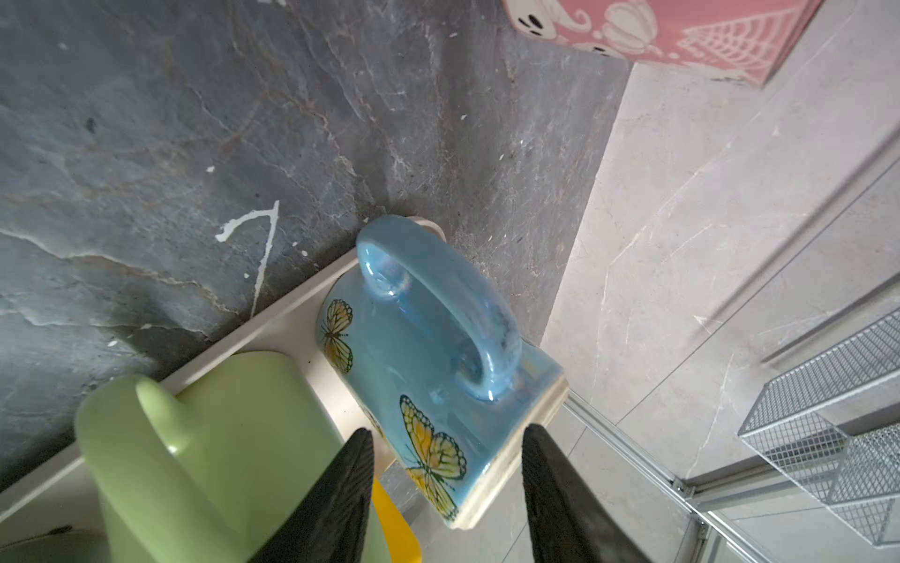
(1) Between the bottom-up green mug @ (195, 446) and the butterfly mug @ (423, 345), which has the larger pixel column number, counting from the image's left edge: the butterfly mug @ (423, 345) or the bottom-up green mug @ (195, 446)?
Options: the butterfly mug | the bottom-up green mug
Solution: the butterfly mug
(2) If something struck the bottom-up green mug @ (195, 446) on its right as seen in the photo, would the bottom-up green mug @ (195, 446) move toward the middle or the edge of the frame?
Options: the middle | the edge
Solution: the edge
